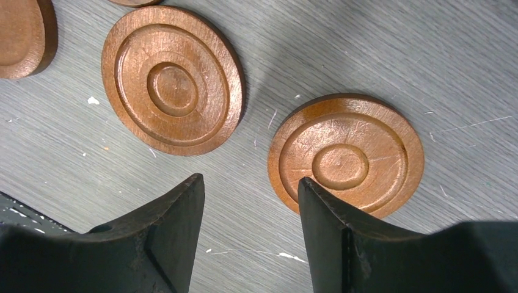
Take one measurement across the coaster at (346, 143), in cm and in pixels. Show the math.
Real span ~ 10.5 cm
Opposite edges: (270, 150), (423, 159)
Span in pixels = sqrt((423 - 270)**2 + (159 - 150)**2) = 153 px
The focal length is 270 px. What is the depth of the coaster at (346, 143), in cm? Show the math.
Depth = focal length * real span / span in pixels = 270 * 10.5 / 153 = 18.5 cm
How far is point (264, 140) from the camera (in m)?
0.207
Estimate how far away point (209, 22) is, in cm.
17.0
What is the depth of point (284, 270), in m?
0.277
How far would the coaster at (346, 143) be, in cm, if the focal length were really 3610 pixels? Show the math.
Depth = focal length * real span / span in pixels = 3610 * 10.5 / 153 = 247.7 cm
